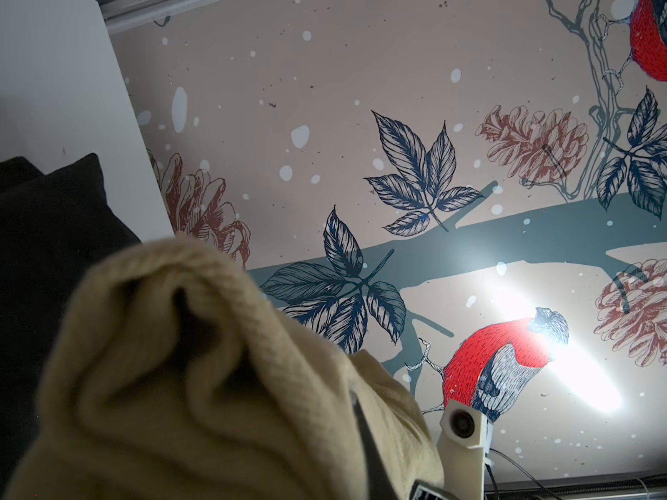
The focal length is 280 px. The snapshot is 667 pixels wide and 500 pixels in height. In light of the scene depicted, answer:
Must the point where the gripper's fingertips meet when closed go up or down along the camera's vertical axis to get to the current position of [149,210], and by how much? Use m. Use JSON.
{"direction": "up", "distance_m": 0.104}

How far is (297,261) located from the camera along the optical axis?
0.524 metres

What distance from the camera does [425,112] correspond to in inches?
17.36

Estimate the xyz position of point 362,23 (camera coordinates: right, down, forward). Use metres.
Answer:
(0.041, -0.313, 0.409)

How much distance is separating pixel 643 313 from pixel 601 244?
0.521ft

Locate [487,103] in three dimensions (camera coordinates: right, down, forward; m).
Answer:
(0.235, -0.210, 0.435)

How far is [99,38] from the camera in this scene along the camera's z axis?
0.355 meters

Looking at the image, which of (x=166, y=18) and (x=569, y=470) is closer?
(x=166, y=18)

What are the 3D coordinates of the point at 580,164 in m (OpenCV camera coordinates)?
(0.391, -0.127, 0.458)

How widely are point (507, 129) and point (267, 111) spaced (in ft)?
1.245

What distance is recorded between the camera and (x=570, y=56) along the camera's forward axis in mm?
414

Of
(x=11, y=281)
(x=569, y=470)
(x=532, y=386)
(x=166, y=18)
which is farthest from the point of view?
(x=569, y=470)

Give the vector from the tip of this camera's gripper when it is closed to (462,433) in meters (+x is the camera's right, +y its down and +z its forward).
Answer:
(0.120, 0.107, 0.167)

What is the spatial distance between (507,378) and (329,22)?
0.685 m

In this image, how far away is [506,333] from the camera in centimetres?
55.4

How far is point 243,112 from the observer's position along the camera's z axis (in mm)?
449

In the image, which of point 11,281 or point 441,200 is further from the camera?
point 441,200

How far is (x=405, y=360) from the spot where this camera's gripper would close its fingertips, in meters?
0.534

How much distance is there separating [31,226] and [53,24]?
0.864 feet

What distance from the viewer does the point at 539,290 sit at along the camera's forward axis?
525 millimetres

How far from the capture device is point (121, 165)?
0.362m

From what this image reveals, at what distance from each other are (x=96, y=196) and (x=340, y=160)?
332 mm

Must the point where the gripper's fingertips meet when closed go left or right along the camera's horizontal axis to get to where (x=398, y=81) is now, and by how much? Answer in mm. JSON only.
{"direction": "right", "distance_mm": 103}

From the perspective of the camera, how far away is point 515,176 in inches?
18.34

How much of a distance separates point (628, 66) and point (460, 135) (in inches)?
9.39

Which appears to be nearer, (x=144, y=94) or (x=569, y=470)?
(x=144, y=94)

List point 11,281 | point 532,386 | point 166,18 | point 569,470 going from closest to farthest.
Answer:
point 11,281 → point 166,18 → point 532,386 → point 569,470
